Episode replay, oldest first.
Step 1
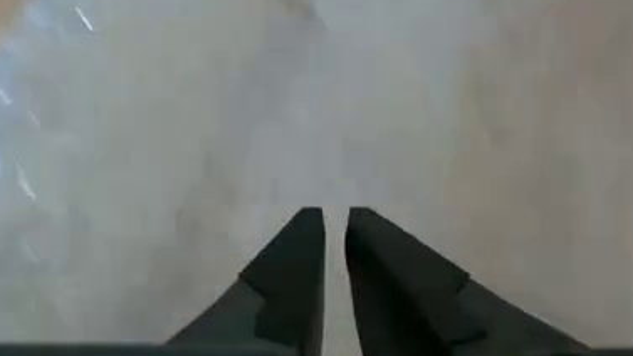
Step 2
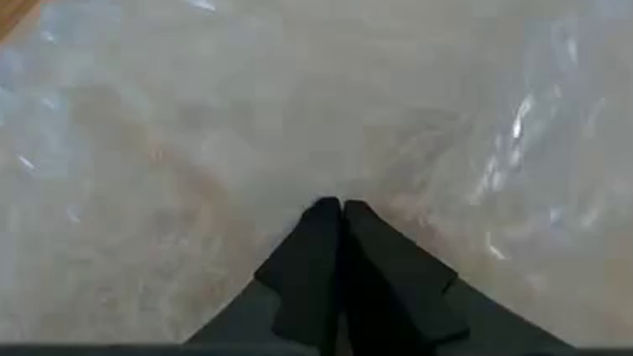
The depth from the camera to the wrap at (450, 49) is 11.8 centimeters.
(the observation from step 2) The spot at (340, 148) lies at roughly 11.3 centimeters from the camera.
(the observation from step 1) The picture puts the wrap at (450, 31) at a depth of 20.2 centimeters.
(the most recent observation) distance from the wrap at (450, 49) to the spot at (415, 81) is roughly 1.1 centimeters
